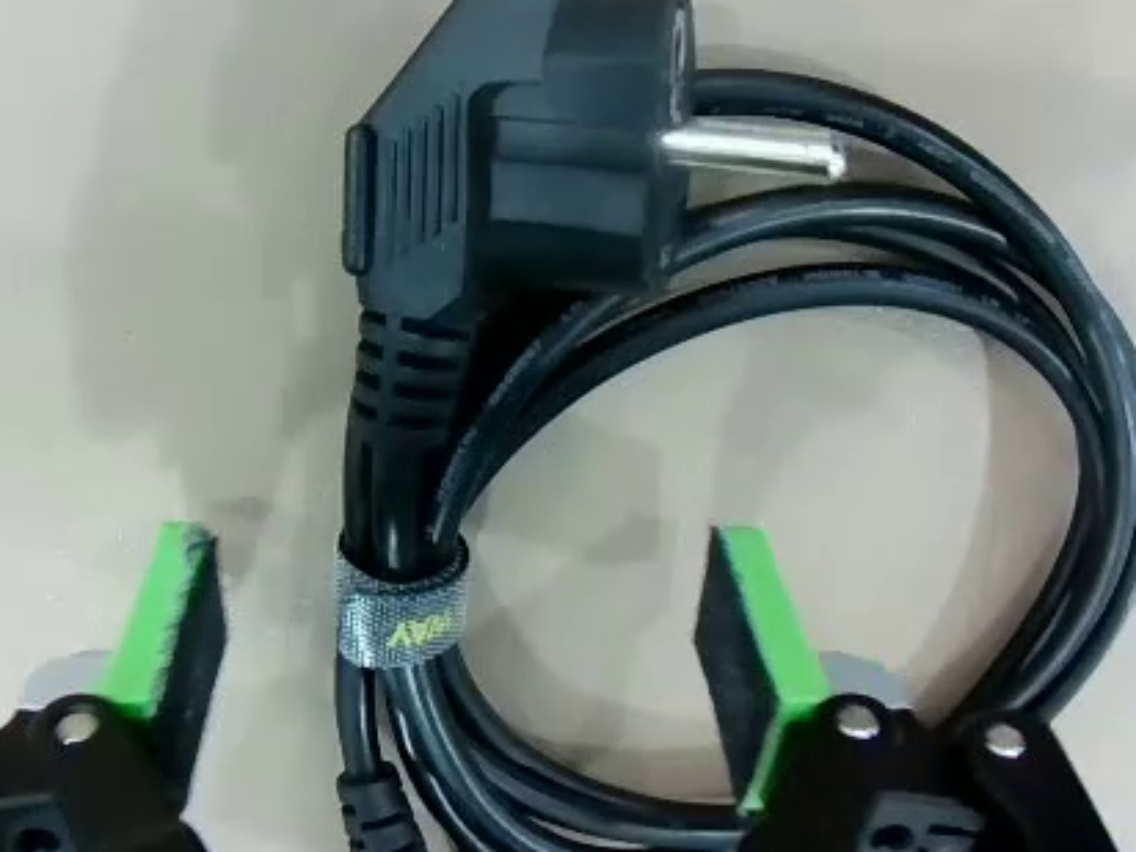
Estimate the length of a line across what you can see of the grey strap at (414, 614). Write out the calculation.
Physical span ≈ 1.9 cm
Opposite edges: (337, 614), (464, 614)
Span in the image = 464 − 337 = 127 px
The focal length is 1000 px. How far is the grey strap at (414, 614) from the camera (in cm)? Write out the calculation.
Distance = focal length × physical span ÷ span in the image = 1000 × 1.9 ÷ 127 = 15.0 cm
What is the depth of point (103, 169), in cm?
13.3
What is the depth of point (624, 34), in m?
0.103
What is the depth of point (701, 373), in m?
0.146
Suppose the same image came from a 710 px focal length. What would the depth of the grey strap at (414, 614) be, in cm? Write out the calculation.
Distance = focal length × physical span ÷ span in the image = 710 × 1.9 ÷ 127 = 10.6 cm
